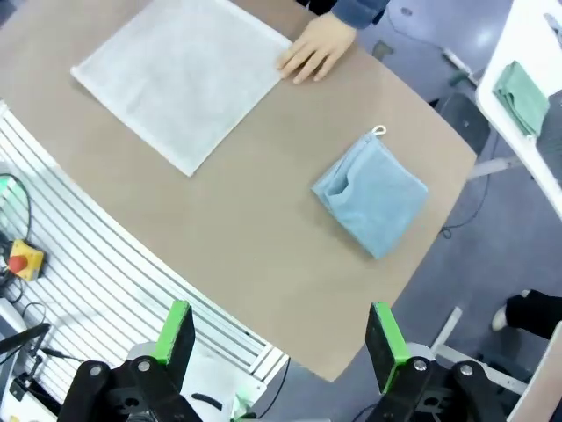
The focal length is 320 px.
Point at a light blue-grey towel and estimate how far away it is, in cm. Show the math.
Pixel: (367, 191)
Endpoints: (339, 160), (406, 228)
Size in the image = sqrt((406 - 339)^2 + (228 - 160)^2) = 95 px
Physical size: about 18.2 cm
Distance = focal length * physical size / size in the image = 320 * 18.2 / 95 = 61.3 cm
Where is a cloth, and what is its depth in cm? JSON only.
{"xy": [188, 68], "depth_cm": 55.7}
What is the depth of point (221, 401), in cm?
53.6
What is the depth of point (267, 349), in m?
0.677
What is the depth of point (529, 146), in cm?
69.5
